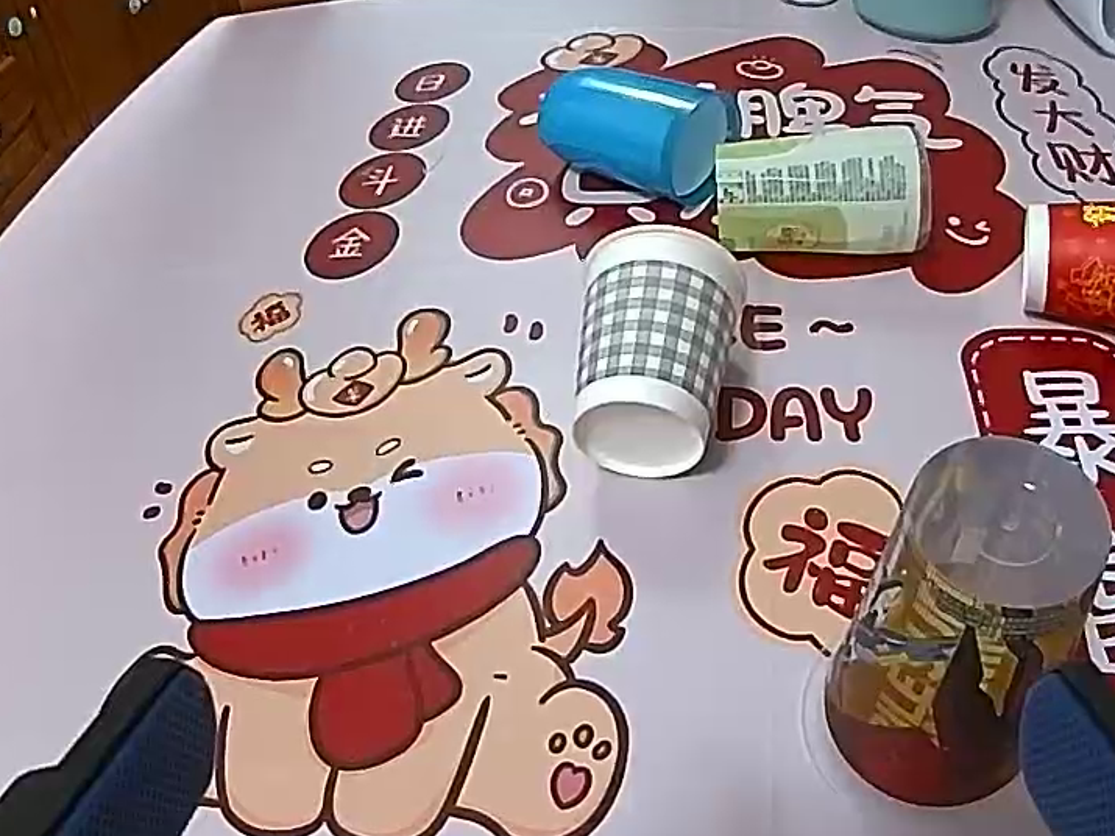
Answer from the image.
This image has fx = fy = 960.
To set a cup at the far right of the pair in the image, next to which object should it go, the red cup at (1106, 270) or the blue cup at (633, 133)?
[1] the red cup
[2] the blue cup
1
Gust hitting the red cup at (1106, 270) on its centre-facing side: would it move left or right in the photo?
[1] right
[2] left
1
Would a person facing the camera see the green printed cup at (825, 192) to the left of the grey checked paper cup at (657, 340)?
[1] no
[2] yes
2
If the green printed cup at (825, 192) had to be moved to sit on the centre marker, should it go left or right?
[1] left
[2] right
1
